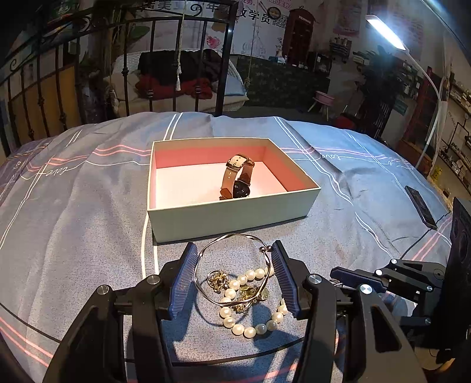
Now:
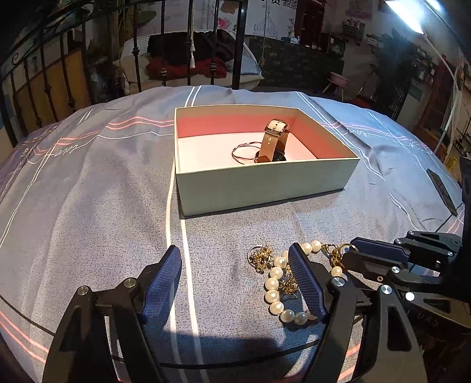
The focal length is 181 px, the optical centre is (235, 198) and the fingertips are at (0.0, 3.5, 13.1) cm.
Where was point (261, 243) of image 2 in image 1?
[219, 268]
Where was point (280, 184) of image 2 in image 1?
[240, 216]
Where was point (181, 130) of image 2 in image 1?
[159, 162]
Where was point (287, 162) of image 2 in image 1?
[246, 197]
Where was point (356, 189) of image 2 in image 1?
[320, 216]
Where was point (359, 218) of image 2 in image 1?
[319, 244]
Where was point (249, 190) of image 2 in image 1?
[210, 222]
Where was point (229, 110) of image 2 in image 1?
[202, 143]
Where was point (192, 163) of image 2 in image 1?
[165, 197]
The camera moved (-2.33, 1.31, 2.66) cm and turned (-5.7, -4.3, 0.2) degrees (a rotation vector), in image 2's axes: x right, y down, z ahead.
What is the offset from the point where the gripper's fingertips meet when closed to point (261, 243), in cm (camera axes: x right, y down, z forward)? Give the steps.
In image 1: (219, 268)
Lens distortion: small
Without the rotation = (219, 268) rotated by (5.7, 4.3, -0.2) degrees = (233, 248)
Disparity in x = 233 - 261 = -28 px
Pixels from centre = 233 - 235 = -2 px
Depth = (focal length * move right - pixels from centre * move ahead) / disparity = (181 * (-2.33) - (-2) * 2.66) / (-28) = (-421.73 - (-5.32)) / (-28) = -416.41 / (-28) = 14.9 cm
Right of the camera = (x - centre x) * depth / focal length = (261 - 235) * 14.9 / 181 = 2.1 cm
Down from the camera = (y - centre y) * depth / focal length = (243 - 198) * 14.9 / 181 = 3.7 cm
Offset = (right, down, depth) - fingertips = (2.1, 3.7, 14.9) - (0.0, 3.5, 13.1) = (2.1, 0.2, 1.8) cm
Is that point where the fingertips would close? no
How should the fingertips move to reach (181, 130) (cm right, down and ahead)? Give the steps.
In image 1: (159, 162)
Lens distortion: too large to triangulate
Estimated depth ~ 24.0 cm
Right of the camera ~ -7.7 cm
Down from the camera ~ -9.7 cm
Offset = (right, down, depth) - fingertips = (-7.7, -9.7, 24.0) - (0.0, 3.5, 13.1) = (-7.7, -13.2, 10.9) cm
Is that point where the fingertips would close? no
